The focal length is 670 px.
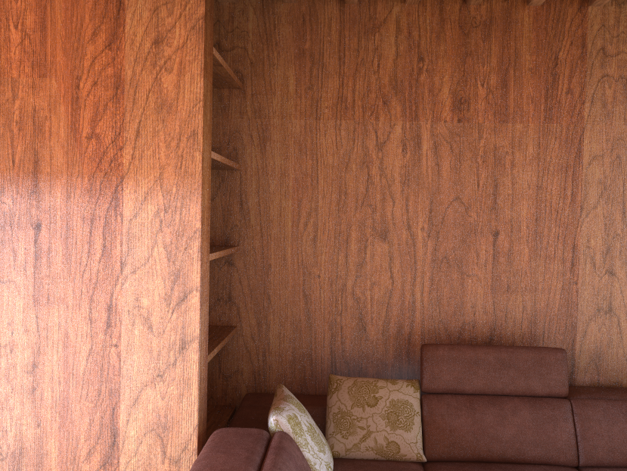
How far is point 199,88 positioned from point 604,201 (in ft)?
6.32

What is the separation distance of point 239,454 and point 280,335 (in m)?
1.10

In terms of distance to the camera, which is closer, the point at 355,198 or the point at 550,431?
the point at 550,431

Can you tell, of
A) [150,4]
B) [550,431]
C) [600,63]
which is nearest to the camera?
[150,4]

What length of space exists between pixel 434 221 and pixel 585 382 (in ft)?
3.36

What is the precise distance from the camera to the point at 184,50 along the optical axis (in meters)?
2.30

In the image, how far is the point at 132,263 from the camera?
2.33 m

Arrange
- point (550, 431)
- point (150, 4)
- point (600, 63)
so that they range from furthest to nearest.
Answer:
point (600, 63)
point (550, 431)
point (150, 4)

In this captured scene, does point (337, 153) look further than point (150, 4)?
Yes

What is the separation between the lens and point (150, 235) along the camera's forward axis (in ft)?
7.64

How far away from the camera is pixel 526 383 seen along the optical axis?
2.87m

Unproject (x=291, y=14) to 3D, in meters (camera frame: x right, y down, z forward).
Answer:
(-0.10, -1.03, 3.12)

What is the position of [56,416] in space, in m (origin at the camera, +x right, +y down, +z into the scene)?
(-0.90, 0.63, 2.36)

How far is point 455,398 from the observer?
286cm

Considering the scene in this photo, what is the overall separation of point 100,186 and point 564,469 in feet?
6.91

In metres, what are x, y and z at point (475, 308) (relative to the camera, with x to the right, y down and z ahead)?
(0.75, 0.34, 3.12)

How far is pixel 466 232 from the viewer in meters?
3.11

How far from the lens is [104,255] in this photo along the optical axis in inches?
92.0

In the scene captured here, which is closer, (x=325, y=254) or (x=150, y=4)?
(x=150, y=4)

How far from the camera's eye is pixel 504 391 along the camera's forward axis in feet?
9.42

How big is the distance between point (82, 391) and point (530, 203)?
2.08m

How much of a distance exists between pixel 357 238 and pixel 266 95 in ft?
2.60

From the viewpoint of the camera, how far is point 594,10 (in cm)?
305
